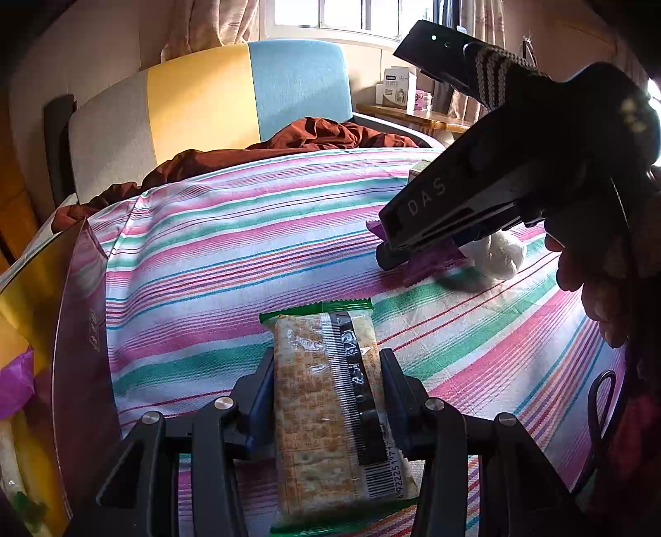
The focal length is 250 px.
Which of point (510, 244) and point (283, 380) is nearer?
point (283, 380)

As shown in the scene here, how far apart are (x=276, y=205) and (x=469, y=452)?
0.254 m

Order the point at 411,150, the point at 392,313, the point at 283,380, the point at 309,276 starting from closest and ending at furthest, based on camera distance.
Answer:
the point at 283,380, the point at 392,313, the point at 309,276, the point at 411,150

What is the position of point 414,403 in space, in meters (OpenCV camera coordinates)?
(0.030, 0.040, 0.078)

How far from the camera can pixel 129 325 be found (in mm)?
140

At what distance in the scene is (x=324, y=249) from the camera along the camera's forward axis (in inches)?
7.76

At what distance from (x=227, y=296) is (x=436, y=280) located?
0.480 feet

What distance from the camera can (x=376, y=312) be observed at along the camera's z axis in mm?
153

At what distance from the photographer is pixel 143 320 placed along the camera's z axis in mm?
141

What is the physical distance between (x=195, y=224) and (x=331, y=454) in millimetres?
233

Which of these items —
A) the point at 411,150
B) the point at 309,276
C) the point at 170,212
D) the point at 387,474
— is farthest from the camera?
the point at 411,150

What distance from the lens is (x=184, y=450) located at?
61mm

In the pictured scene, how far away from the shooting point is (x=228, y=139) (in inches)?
28.30

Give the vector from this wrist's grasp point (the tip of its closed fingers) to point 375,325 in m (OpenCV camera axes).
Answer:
(0.028, -0.013, 0.015)

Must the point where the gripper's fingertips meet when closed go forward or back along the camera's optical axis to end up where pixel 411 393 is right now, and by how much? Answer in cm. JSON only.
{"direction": "back", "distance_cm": 4.8}

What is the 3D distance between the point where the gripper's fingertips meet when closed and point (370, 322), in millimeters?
31

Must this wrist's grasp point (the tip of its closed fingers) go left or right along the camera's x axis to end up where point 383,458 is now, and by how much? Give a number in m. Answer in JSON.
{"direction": "right", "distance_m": 0.020}

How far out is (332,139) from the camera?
569 millimetres

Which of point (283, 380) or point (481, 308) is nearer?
point (283, 380)

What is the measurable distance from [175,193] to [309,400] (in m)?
0.333

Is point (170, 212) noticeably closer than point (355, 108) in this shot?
Yes

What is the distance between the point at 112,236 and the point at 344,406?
31.8 centimetres

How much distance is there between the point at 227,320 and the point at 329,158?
1.065 ft

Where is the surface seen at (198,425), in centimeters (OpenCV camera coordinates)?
(-4.0, 4.2, 6.2)

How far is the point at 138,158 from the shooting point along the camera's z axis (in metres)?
0.604

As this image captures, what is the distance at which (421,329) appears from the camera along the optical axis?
0.143m

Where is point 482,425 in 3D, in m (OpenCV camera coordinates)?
(0.053, 0.047, 0.066)
